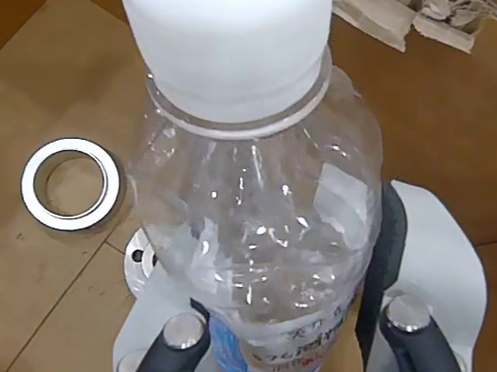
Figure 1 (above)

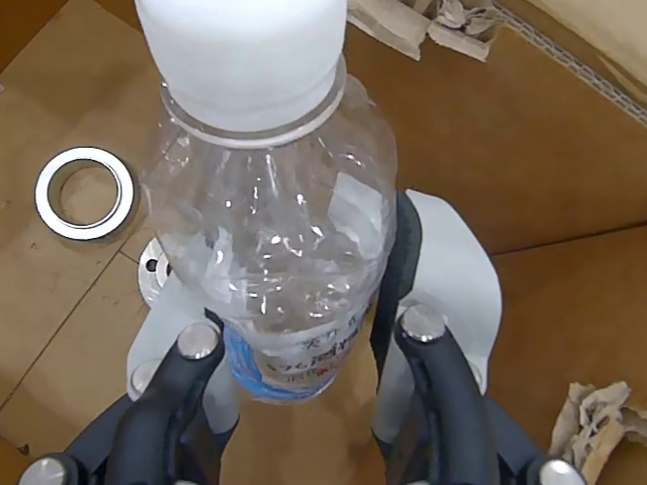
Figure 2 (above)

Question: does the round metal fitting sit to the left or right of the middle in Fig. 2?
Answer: left

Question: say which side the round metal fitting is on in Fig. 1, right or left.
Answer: left

